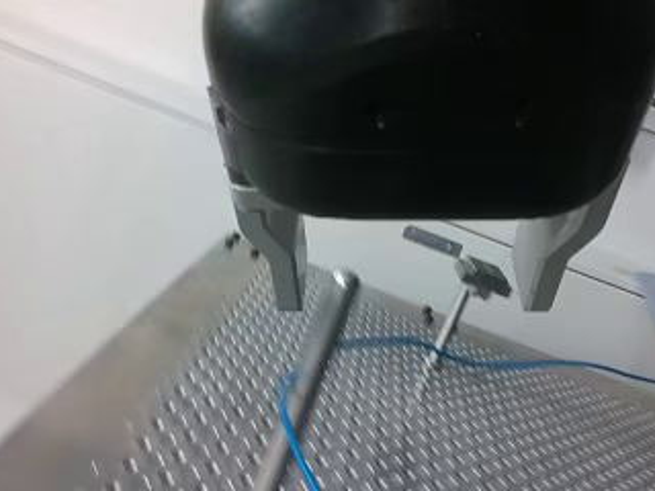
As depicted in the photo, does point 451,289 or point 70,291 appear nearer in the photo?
point 451,289

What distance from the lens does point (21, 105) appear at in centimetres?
119.5

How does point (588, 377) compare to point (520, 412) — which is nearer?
point (520, 412)

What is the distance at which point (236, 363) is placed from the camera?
0.470 metres

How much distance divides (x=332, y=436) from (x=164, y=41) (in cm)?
91.0

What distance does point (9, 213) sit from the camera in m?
1.254

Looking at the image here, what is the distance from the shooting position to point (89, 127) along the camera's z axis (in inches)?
46.78

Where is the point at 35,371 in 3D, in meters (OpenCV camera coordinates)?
(-0.610, 0.265, 1.345)

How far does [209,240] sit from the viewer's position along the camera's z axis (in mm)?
1213

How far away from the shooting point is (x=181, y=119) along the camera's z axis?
1.162 meters

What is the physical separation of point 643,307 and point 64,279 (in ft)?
3.721

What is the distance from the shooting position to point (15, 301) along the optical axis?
1.305 metres

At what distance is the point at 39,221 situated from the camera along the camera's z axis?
125.0cm

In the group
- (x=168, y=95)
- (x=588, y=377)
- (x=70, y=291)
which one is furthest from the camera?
(x=70, y=291)

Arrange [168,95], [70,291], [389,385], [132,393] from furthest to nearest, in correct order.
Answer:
[70,291], [168,95], [389,385], [132,393]

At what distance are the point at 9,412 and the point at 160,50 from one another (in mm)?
795

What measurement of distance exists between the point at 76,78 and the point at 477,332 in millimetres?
870

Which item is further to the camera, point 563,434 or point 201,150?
point 201,150

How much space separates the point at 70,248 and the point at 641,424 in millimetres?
1055

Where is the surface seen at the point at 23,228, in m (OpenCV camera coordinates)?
(-0.590, -0.033, 1.258)

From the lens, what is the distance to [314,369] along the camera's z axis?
25.0 centimetres

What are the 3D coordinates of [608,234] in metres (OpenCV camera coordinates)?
(0.550, -0.022, 1.188)

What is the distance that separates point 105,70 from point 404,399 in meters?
0.915
